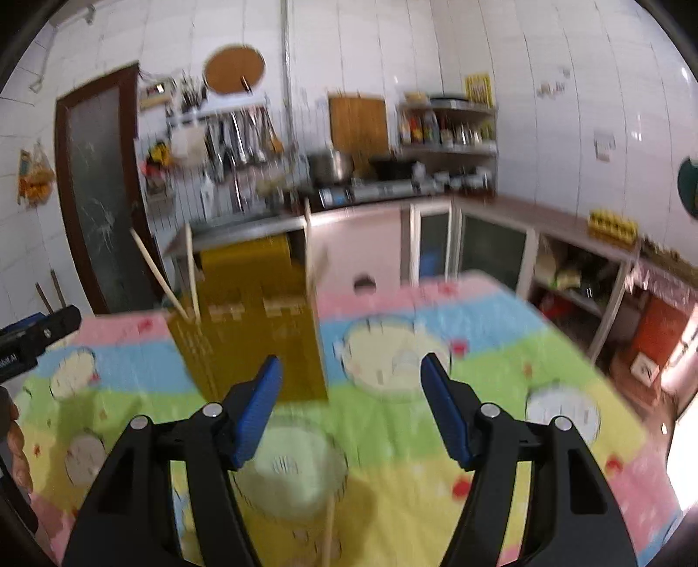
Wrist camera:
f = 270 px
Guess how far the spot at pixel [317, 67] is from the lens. Approximately 127.4 cm.
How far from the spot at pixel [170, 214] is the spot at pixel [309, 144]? Roughly 93.1 cm.
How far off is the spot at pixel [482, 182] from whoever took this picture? The camera is 157.5 cm from the spot at pixel [482, 182].
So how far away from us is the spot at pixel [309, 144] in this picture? Looks like 147.4 cm.
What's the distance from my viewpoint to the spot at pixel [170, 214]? 125.5 cm from the camera.
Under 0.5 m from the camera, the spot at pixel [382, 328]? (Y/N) Y.
